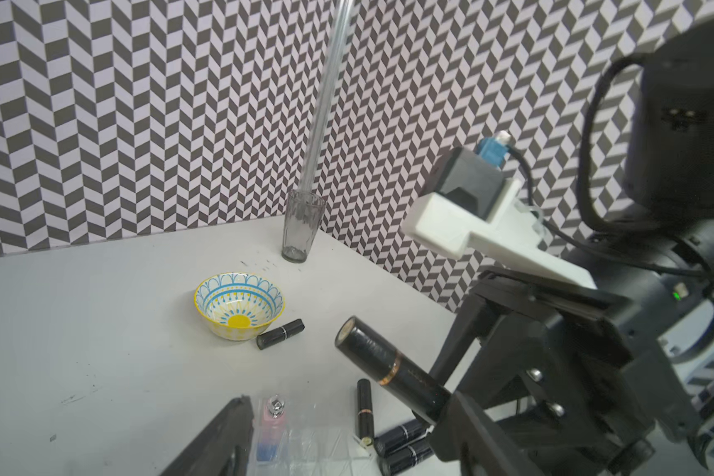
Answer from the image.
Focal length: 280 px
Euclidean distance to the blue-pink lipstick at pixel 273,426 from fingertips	11 in
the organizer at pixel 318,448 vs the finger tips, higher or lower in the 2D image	lower
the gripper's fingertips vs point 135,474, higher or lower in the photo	higher
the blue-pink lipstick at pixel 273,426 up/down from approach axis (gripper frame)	down by 9 in
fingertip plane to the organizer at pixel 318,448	5 in
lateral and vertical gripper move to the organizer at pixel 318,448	left by 1 in and down by 10 in
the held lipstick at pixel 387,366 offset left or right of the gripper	right by 1 in
